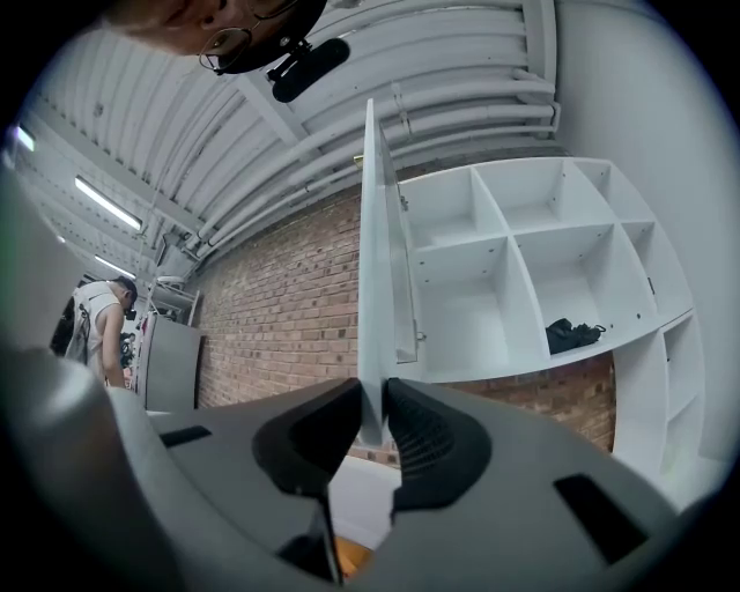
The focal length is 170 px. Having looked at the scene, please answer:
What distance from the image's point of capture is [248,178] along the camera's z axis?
137.0 centimetres

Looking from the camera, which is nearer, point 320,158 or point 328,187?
point 320,158

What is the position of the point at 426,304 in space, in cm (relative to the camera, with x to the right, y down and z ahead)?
(18.9, 4.9, 62.3)

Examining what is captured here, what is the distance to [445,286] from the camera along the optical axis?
24.40 inches

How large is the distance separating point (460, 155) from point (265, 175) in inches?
56.17

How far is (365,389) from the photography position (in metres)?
0.103

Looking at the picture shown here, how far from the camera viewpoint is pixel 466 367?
499 mm

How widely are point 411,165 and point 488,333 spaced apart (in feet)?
3.994

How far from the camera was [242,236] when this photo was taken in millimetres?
1772

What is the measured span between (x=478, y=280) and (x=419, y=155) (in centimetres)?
106.4

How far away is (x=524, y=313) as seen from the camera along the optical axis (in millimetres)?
344

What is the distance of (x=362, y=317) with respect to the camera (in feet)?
0.374

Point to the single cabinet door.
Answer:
(376, 231)

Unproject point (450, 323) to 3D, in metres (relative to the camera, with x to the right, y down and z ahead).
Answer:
(0.261, 0.110, 0.568)

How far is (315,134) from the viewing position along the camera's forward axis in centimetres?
84.3

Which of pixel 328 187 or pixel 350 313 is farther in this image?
pixel 328 187

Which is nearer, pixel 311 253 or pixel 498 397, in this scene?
pixel 498 397

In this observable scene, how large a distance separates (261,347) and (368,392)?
1.174 m
